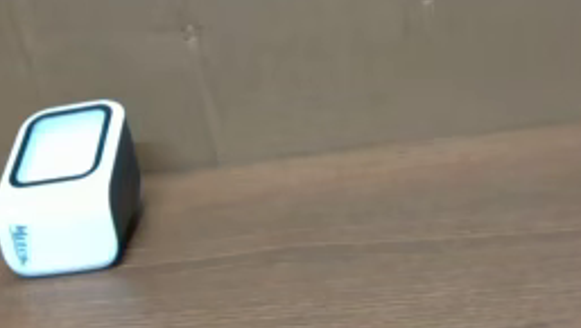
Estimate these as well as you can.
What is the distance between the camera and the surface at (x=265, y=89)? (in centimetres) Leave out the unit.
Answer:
63
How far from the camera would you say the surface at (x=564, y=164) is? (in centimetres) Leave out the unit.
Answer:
55
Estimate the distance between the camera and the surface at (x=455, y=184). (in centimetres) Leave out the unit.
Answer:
55
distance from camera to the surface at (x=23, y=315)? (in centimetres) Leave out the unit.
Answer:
48
